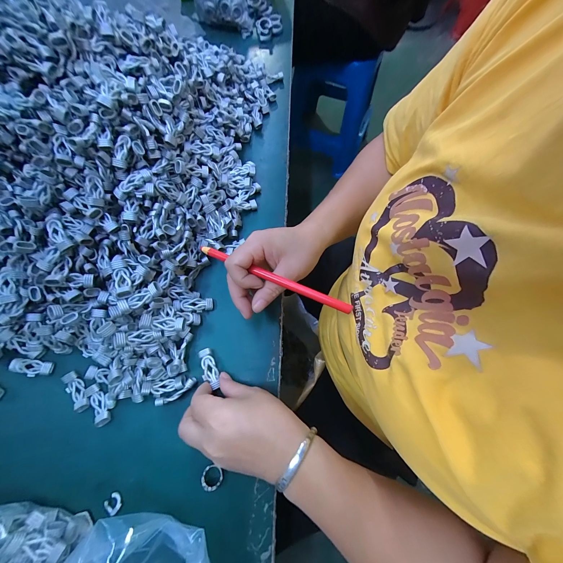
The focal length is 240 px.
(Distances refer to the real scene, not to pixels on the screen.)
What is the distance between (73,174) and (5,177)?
11.2cm

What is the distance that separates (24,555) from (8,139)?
40.4 centimetres

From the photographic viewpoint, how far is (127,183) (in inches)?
11.16

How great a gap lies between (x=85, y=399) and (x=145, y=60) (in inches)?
15.71

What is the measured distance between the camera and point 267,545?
0.768ft

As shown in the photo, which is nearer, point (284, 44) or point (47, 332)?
point (47, 332)

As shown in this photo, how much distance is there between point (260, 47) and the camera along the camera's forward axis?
0.466m

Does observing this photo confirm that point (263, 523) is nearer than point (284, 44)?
Yes

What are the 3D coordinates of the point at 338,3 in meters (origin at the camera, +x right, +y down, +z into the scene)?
(0.145, -0.703, 0.617)

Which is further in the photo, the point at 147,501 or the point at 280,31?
the point at 280,31

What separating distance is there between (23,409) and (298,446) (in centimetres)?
30.4

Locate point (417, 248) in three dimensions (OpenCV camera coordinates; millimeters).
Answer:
(98, -24, 175)

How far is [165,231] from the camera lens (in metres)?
0.287

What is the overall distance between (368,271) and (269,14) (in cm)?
57.0

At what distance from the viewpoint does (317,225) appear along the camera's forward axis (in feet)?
0.861

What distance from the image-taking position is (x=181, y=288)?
30.0cm

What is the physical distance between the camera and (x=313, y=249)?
0.832 feet

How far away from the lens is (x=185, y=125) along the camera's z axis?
1.019 feet

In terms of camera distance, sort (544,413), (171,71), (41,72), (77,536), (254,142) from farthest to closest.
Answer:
(254,142) → (171,71) → (41,72) → (77,536) → (544,413)

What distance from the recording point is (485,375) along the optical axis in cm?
12.7

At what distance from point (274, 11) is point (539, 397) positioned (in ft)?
2.274

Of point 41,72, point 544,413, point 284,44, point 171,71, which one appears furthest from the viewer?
point 284,44

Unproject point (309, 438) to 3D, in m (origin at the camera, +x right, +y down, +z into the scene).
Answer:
(0.024, 0.136, 0.211)
